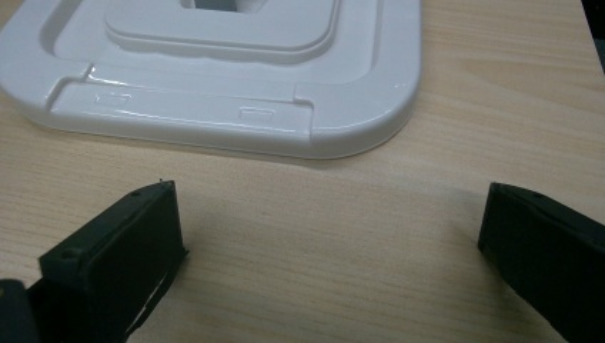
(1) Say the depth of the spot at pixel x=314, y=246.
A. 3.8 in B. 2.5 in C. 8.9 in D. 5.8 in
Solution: A. 3.8 in
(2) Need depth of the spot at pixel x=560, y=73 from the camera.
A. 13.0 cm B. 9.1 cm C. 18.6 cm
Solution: A. 13.0 cm
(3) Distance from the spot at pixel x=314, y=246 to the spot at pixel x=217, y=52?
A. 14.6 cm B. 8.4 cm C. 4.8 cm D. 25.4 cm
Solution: B. 8.4 cm
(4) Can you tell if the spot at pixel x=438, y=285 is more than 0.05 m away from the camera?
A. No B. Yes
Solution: B. Yes
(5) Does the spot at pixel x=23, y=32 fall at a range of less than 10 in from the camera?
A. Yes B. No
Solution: A. Yes
